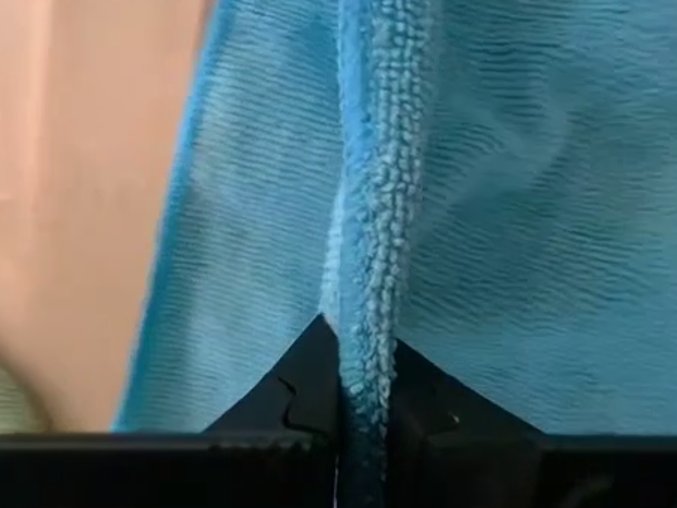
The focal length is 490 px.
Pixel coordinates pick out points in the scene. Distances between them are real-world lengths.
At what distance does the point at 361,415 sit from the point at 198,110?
0.094 meters

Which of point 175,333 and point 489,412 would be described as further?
point 175,333

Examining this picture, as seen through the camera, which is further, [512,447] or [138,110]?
[138,110]

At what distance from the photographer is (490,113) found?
11.8 centimetres

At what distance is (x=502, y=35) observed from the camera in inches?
4.55

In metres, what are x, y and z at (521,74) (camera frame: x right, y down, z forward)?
(0.043, -0.042, 0.117)

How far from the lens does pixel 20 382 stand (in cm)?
14.8

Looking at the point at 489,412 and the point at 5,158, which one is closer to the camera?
the point at 489,412

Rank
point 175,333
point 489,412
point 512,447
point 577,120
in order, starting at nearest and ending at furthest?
1. point 512,447
2. point 489,412
3. point 577,120
4. point 175,333

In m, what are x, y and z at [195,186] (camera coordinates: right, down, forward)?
(-0.040, -0.019, 0.134)

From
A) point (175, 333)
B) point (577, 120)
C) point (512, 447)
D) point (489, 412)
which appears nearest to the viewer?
point (512, 447)

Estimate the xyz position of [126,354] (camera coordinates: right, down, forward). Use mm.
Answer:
(-65, 31, 145)

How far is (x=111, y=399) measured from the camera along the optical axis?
0.485ft

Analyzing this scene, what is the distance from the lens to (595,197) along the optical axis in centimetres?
12.3

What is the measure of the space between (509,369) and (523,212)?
4.2 centimetres

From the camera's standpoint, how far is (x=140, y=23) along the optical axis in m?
0.128

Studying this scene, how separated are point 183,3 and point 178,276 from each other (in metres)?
0.075

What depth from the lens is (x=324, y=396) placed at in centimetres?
6.7

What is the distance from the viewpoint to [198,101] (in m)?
0.129

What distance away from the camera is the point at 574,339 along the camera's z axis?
5.17 inches

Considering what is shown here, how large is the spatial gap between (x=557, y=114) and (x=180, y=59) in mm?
98

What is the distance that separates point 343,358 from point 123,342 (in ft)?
0.307

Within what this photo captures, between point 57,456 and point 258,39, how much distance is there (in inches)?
4.51
